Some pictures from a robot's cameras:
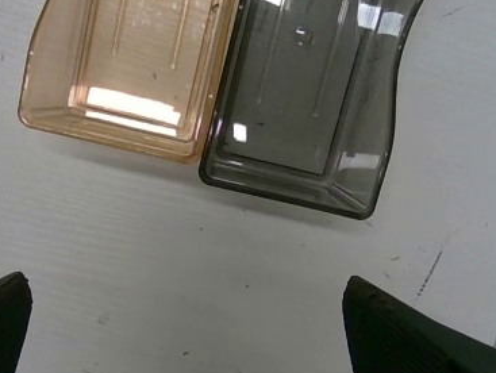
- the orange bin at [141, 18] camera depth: 282 mm
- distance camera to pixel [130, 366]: 312 mm
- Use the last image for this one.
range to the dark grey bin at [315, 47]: 292 mm
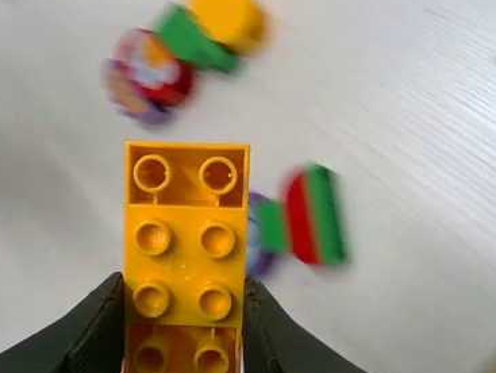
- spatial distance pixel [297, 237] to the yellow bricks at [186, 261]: 214 mm
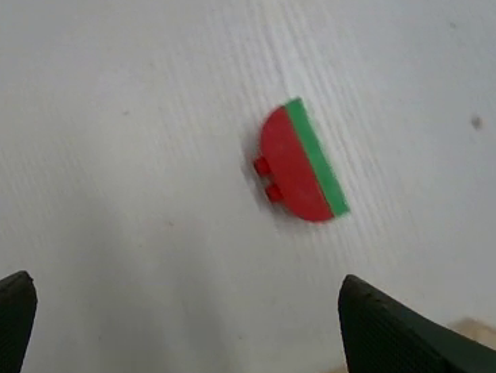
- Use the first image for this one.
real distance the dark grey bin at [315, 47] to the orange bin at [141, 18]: 94 mm
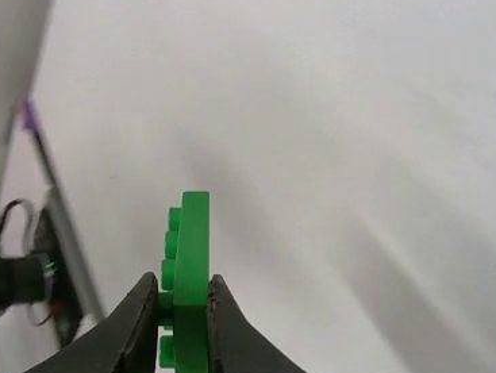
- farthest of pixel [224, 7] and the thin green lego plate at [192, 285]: pixel [224, 7]
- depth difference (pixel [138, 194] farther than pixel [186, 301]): 363 mm
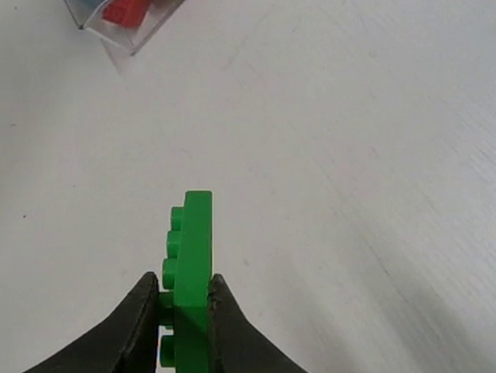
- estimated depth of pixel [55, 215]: 511 mm
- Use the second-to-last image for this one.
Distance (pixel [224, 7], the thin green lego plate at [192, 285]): 299 mm
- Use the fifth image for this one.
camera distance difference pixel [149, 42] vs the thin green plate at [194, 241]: 337 mm
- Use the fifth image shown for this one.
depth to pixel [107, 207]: 475 mm
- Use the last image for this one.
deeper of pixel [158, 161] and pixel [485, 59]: pixel [158, 161]
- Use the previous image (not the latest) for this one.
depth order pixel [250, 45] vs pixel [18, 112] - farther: pixel [18, 112]
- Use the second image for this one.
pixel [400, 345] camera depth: 333 mm
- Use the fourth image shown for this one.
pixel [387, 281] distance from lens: 275 mm
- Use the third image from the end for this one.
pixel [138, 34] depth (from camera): 297 mm
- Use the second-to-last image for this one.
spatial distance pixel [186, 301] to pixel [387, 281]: 166 mm
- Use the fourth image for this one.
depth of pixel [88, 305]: 581 mm
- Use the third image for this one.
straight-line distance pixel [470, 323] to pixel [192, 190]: 178 mm
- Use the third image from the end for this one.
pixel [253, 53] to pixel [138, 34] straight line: 65 mm
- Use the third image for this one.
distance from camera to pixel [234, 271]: 300 mm
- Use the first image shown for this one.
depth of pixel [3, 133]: 285 mm
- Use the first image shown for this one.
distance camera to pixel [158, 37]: 284 mm
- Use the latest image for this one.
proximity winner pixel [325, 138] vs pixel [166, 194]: pixel [325, 138]
